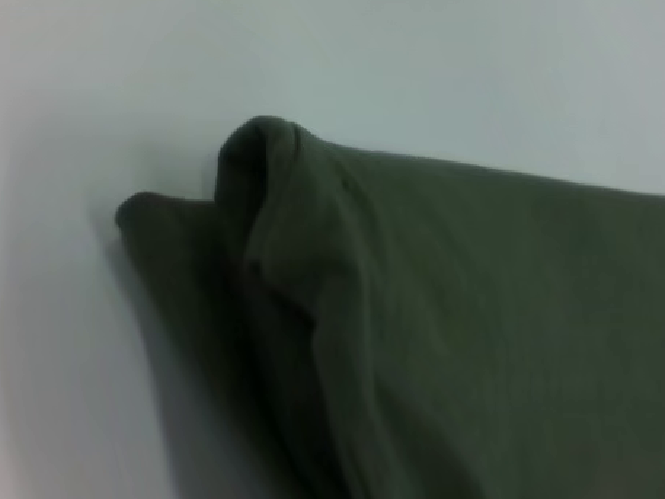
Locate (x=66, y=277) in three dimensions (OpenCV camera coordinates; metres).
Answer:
(-0.058, 0.006, 0.192)

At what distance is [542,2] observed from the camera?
1.451 ft

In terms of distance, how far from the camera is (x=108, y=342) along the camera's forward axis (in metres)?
0.192

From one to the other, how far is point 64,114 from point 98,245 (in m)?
0.036

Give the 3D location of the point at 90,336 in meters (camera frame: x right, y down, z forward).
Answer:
(-0.052, 0.019, 0.189)

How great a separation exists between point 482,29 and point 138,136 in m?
0.206

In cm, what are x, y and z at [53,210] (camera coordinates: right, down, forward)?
(-6.3, -0.9, 19.8)

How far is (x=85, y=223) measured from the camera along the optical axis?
20.2 cm

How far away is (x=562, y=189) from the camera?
13.50 inches

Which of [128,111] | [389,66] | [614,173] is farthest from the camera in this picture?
[614,173]

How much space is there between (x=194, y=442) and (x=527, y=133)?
0.223 metres

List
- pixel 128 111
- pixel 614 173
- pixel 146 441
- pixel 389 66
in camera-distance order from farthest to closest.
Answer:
1. pixel 614 173
2. pixel 389 66
3. pixel 128 111
4. pixel 146 441

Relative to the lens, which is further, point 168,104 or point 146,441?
point 168,104

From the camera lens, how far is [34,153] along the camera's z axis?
0.202 metres

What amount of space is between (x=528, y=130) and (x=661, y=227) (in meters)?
0.070

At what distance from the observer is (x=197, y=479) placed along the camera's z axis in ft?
0.626

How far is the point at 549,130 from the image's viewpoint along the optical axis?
14.94 inches

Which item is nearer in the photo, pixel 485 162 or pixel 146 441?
pixel 146 441

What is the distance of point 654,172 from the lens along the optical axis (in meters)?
0.430

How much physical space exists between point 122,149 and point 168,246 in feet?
0.097

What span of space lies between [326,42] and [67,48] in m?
0.104

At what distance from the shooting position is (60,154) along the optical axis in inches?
8.12
